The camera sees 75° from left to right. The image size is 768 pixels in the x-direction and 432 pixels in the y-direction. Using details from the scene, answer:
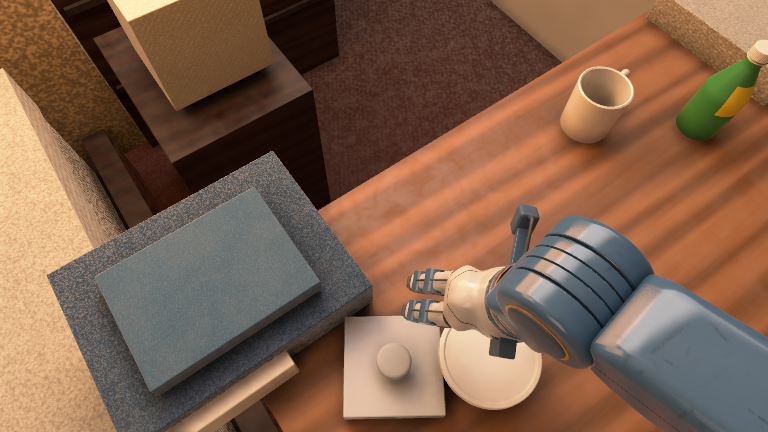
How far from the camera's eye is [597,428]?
0.57 meters

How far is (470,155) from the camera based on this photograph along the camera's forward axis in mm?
735

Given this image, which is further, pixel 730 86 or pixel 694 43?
pixel 694 43

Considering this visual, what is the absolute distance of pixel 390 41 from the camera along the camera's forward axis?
6.128 feet

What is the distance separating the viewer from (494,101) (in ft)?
5.73

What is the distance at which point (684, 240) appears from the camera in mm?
679

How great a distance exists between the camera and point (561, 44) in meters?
1.79

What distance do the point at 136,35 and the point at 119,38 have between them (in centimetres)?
36.2

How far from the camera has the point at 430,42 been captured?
186.9 cm

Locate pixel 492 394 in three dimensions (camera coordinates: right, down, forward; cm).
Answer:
(11.6, 19.2, 53.8)

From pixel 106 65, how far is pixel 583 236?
137.7cm

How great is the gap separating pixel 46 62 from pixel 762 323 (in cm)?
136.8

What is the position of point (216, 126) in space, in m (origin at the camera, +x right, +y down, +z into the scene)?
(-0.335, -0.179, 1.002)

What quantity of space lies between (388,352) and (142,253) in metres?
0.30

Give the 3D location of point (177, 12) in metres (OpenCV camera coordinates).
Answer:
(-0.339, -0.334, 0.823)

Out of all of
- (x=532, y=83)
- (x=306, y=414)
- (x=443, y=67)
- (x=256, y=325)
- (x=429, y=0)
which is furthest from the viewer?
(x=429, y=0)

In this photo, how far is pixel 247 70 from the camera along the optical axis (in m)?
1.01

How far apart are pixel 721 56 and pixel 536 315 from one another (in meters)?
0.76

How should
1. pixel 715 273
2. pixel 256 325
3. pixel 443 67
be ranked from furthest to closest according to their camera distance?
pixel 443 67 → pixel 715 273 → pixel 256 325

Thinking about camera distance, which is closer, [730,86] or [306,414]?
[306,414]

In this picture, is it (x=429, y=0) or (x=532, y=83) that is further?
(x=429, y=0)

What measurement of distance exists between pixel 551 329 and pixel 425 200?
43.1cm

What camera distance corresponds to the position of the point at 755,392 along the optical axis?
0.764 ft
